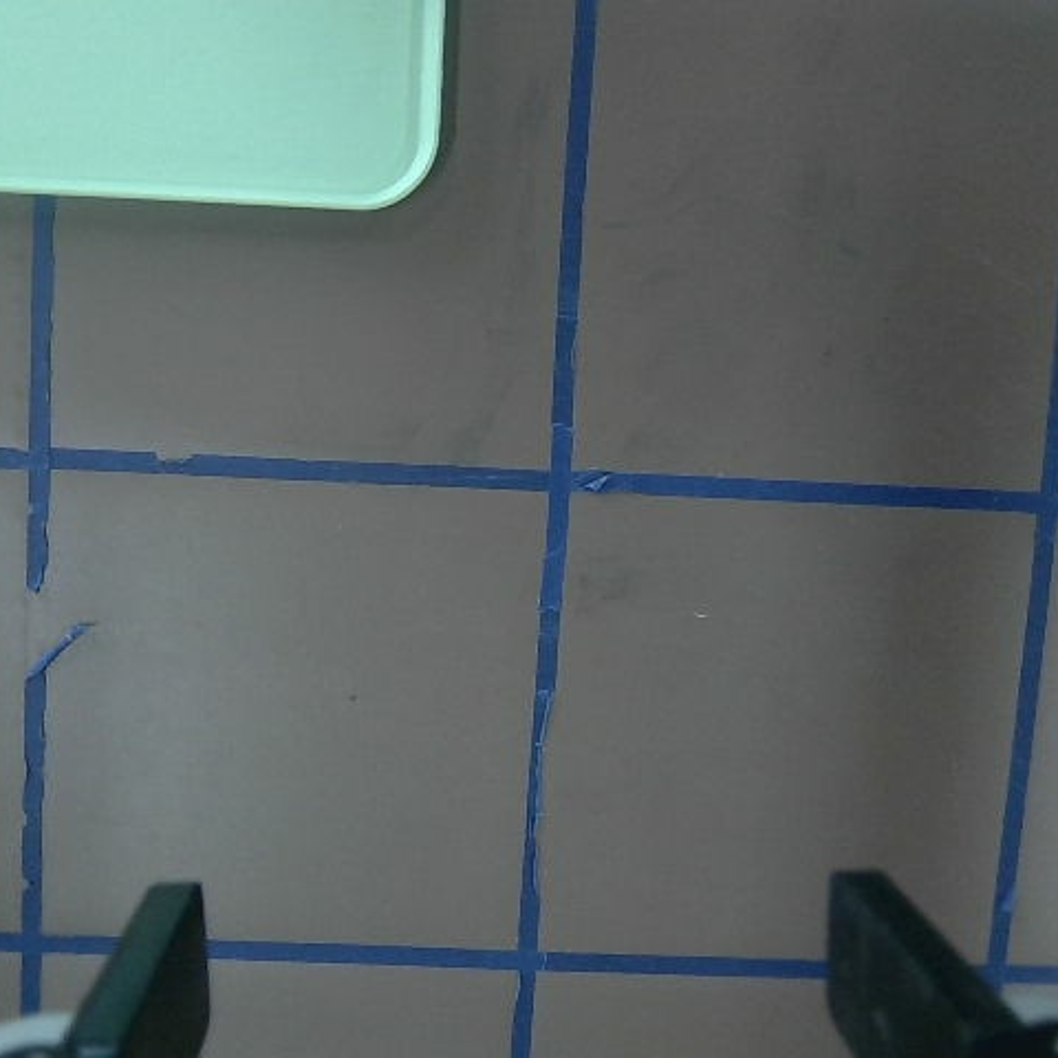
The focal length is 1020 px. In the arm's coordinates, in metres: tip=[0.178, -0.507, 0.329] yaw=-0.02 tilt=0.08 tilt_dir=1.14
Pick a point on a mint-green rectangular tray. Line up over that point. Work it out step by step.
Mint-green rectangular tray: pixel (206, 100)
Where the gripper would land: (445, 632)
Offset right in the image ≈ -0.101 m
Offset up in the image ≈ 0.245 m
Image right, in the arm's axes = (cos(yaw), sin(yaw)) = (cos(-0.02), sin(-0.02)) = (1.000, -0.020)
Image up, in the arm's axes = (-sin(yaw), cos(yaw)) = (0.020, 1.000)
Move = offset right · image right + offset up · image up = -0.101 · (1.000, -0.020) + 0.245 · (0.020, 1.000) = (-0.096, 0.247) m
Target = tip + move = (0.178, -0.507) + (-0.096, 0.247) = (0.082, -0.260) m
Distance to move = √((-0.096)² + 0.247²) = 0.265 m
Lined up before the move (within 0.02 m)? 0.265 ≥ 0.02, so no
